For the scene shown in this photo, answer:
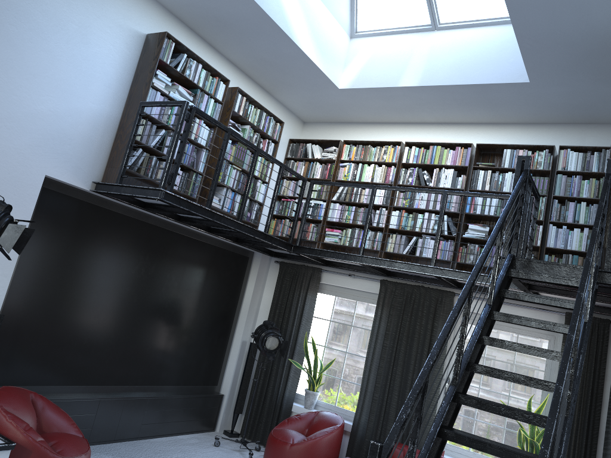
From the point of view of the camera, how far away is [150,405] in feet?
19.6

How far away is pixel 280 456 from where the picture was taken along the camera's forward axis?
18.6 ft

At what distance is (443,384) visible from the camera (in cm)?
611

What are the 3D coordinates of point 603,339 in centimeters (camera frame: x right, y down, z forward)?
(297, 131, 526)

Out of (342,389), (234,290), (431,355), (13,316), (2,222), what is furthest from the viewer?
(234,290)

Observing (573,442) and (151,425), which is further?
(151,425)

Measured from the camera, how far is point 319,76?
6.36 m

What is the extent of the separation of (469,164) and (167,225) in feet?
11.9

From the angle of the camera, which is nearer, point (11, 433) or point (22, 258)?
point (11, 433)

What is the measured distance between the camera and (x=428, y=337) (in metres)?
6.08

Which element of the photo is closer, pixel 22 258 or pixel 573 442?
pixel 22 258

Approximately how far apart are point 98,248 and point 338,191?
10.3ft

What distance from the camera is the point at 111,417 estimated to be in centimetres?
555

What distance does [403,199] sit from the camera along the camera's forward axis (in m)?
6.59

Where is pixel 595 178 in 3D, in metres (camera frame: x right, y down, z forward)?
(3.04, -0.31, 5.55)

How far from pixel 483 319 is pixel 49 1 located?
431cm

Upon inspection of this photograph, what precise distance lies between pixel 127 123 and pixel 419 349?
405 centimetres

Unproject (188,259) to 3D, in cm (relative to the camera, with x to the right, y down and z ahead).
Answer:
(-141, 62, 639)

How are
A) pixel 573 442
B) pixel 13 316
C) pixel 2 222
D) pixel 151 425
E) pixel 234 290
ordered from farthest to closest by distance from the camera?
pixel 234 290 → pixel 151 425 → pixel 573 442 → pixel 13 316 → pixel 2 222

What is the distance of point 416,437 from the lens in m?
2.44

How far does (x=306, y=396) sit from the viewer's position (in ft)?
22.0

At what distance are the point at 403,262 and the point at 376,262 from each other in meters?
0.33

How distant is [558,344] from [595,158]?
79.7 inches
